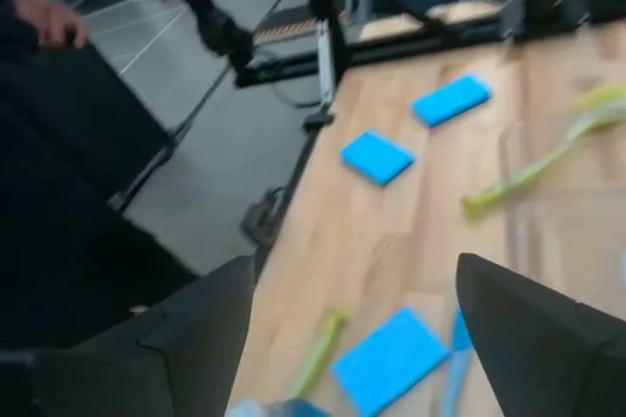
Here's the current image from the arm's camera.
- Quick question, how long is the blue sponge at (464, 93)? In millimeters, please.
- 114 millimeters
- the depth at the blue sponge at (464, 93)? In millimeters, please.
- 599 millimeters
